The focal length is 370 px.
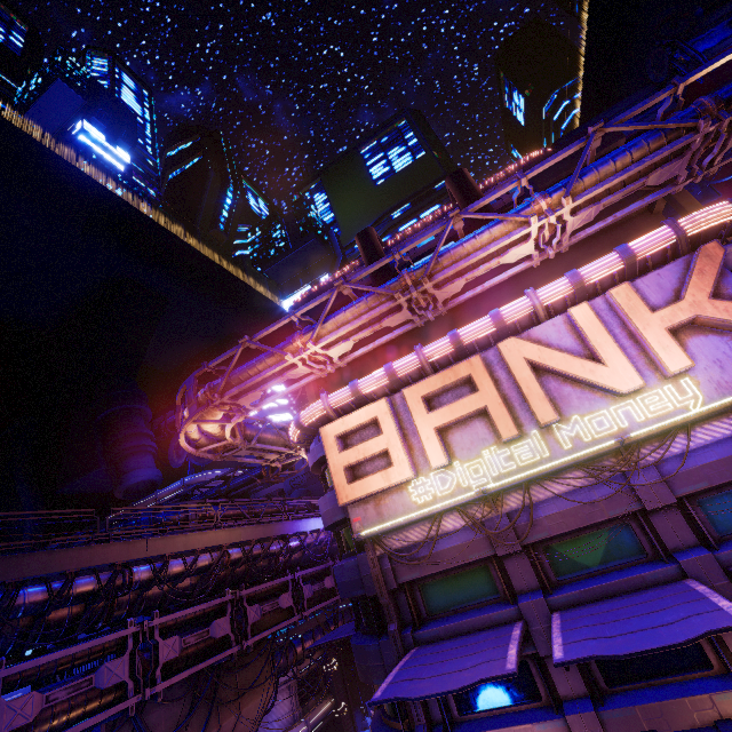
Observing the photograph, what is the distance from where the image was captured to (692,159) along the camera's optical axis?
38.7ft

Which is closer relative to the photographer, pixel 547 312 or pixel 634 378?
pixel 634 378

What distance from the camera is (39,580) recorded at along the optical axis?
1205 centimetres

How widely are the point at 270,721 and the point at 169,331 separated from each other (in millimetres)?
67030

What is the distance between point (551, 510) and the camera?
1291cm

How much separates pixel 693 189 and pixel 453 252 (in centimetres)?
4994

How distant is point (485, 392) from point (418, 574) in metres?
7.52

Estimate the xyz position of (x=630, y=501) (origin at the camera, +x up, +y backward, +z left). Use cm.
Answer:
(-427, -1153, -834)

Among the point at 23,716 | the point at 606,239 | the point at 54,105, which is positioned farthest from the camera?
the point at 54,105

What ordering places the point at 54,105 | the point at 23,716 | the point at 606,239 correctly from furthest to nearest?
1. the point at 54,105
2. the point at 606,239
3. the point at 23,716

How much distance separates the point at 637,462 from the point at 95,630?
20.3 metres

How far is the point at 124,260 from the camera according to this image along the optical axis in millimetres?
59625

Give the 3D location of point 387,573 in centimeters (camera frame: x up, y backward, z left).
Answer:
(-825, -1455, -84)

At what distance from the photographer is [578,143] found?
12.2 m

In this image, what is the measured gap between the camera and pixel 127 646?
45.2 ft

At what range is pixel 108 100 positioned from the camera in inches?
2921

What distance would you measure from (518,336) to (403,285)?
16.1 ft

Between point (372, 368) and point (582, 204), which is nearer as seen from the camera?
point (582, 204)

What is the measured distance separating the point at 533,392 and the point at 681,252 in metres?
7.53

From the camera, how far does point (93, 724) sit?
39.2 ft

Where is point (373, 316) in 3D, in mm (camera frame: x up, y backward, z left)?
(1880, -13828, -281)

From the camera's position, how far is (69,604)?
12320 millimetres

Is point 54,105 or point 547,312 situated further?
point 54,105
